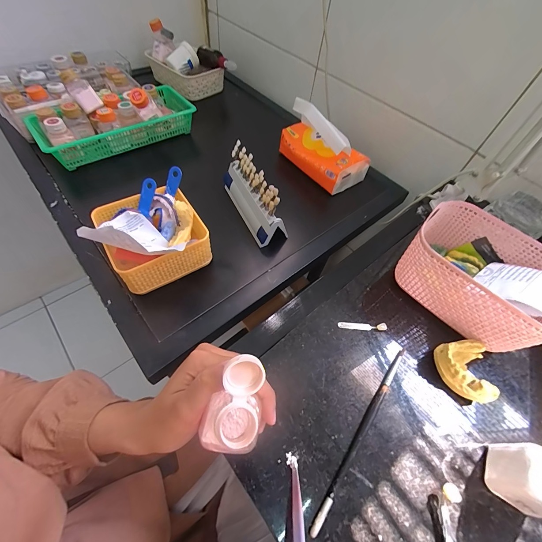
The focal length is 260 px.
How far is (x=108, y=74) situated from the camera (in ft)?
2.23

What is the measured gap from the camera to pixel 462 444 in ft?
0.84

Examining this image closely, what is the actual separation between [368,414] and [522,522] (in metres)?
0.14

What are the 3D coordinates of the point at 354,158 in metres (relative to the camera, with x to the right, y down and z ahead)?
(0.168, -0.226, 0.532)

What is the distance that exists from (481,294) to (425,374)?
0.10 metres

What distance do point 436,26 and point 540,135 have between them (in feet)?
2.15

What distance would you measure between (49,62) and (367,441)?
44.23 inches

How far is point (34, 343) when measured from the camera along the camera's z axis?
1.16 metres

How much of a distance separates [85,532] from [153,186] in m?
0.43

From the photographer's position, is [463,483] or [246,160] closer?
[463,483]

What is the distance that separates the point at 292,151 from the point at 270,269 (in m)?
0.29

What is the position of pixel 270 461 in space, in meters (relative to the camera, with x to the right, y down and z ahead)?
(-0.001, 0.169, 0.235)

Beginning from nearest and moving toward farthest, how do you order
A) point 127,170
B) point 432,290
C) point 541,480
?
point 541,480 < point 432,290 < point 127,170

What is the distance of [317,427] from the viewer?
0.25 meters

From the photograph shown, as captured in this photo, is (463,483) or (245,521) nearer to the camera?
(463,483)

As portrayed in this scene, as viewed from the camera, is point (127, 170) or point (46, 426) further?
point (127, 170)

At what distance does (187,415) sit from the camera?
0.634ft

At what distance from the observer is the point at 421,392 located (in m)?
0.28

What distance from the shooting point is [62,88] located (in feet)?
2.13

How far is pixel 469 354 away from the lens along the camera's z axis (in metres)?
0.30

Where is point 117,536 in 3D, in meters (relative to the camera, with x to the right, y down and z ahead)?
(-0.169, 0.291, 0.290)

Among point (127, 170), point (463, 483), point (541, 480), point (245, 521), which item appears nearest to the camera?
point (541, 480)

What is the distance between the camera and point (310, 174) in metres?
0.55
